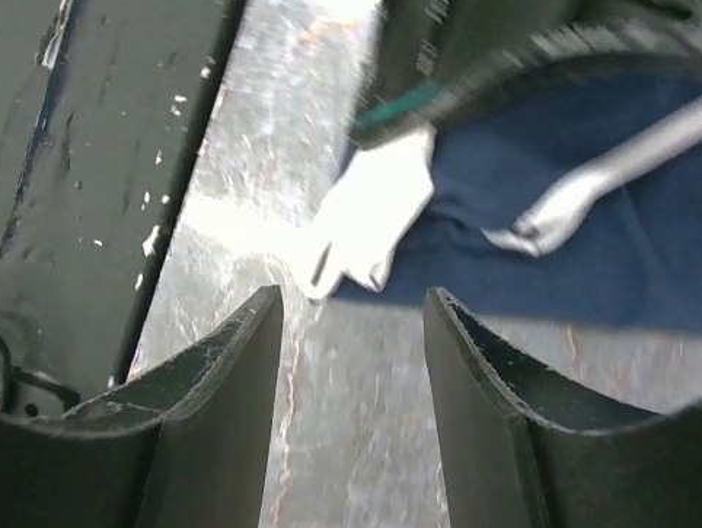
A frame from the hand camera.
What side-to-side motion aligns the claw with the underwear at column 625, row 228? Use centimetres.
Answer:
10.2 right
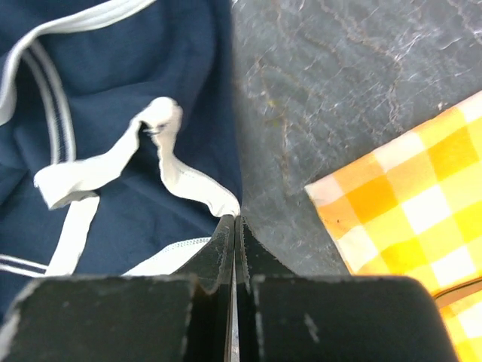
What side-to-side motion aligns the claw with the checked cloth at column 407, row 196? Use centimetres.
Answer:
10.5 right
